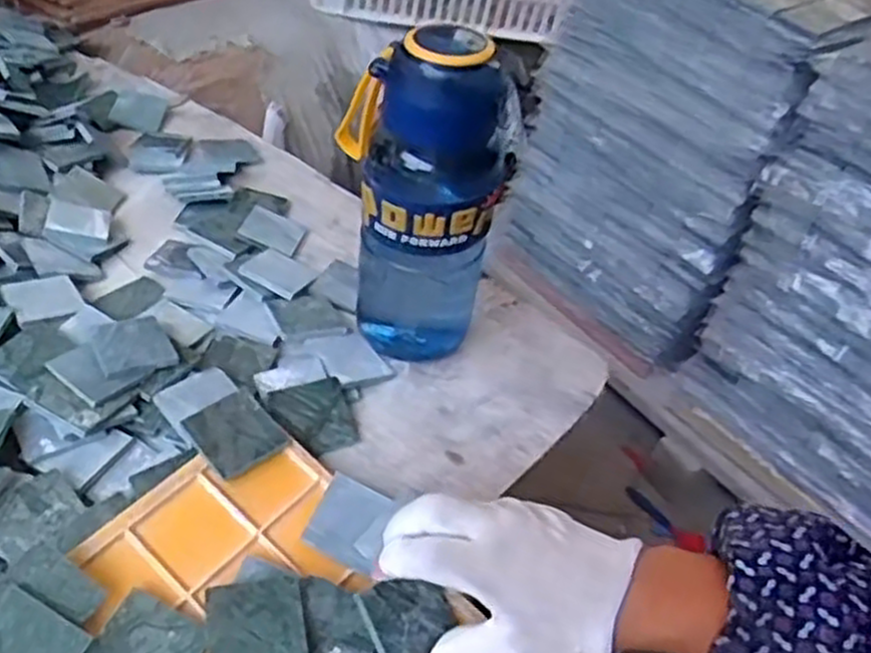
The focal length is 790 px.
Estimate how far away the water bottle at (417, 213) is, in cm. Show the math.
Edge pixels: (469, 28), (381, 355)
Actual size ≈ 23.1 cm
Apparent size = sqrt((469 - 381)^2 + (355 - 28)^2) = 339 px
Depth = focal length * actual size / apparent size = 790 * 23.1 / 339 = 53.8 cm
